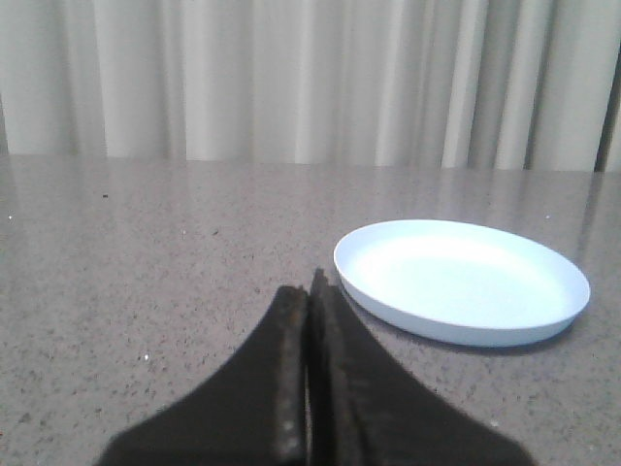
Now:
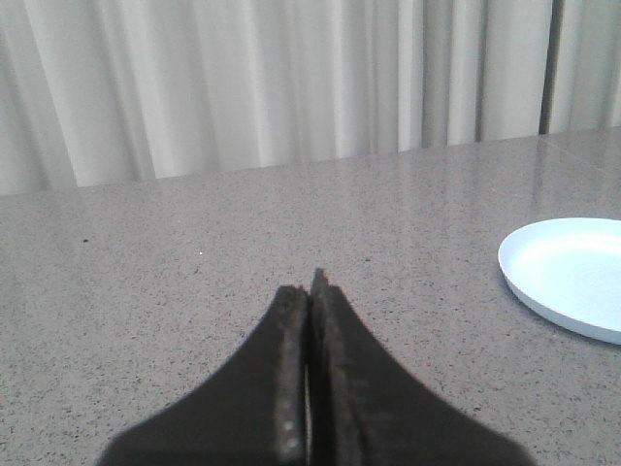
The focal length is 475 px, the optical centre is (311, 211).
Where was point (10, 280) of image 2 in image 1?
[18, 220]
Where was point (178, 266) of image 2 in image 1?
[195, 230]
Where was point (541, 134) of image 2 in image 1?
[597, 171]
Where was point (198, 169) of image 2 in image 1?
[230, 158]
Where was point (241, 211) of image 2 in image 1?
[269, 195]
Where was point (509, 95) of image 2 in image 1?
[566, 125]
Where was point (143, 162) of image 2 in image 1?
[176, 143]
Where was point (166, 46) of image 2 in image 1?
[219, 26]
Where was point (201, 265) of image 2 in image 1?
[219, 232]
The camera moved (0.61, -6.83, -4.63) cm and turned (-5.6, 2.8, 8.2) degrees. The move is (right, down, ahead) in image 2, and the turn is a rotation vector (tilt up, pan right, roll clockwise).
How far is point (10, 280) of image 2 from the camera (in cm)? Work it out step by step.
Same point in image 1: (18, 220)
Lens distortion: small
Corrected for the turn = (18, 220) rotated by (5.6, -2.8, -8.2) degrees = (-13, 218)
Disparity in y = 218 - 280 = -62 px
Pixels from centre = 218 - 211 = 7 px
Depth = (focal length * move down - pixels from centre * move ahead) / disparity = (475 * (-6.83) - 7 * (-4.63)) / (-62) = (-3244.25 - (-32.41)) / (-62) = -3211.84 / (-62) = 51.8 cm
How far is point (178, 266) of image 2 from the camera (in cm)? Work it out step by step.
Same point in image 1: (195, 230)
Lens distortion: small
Corrected for the turn = (195, 230) rotated by (5.6, -2.8, -8.2) degrees = (171, 202)
Disparity in y = 202 - 266 = -64 px
Pixels from centre = 202 - 211 = -9 px
Depth = (focal length * move down - pixels from centre * move ahead) / disparity = (475 * (-6.83) - (-9) * (-4.63)) / (-64) = (-3244.25 - 41.67) / (-64) = -3285.92 / (-64) = 51.3 cm
